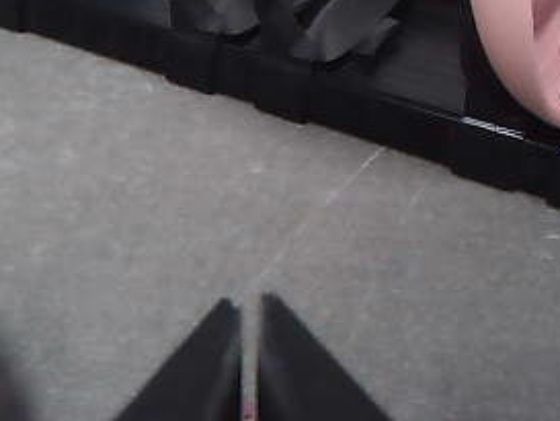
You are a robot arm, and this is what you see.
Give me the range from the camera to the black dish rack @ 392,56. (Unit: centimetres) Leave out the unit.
40.9
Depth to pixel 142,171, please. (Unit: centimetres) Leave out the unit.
35.0
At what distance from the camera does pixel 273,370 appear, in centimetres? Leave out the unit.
10.5
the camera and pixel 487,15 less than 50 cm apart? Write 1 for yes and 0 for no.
1
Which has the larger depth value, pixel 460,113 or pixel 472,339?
pixel 460,113
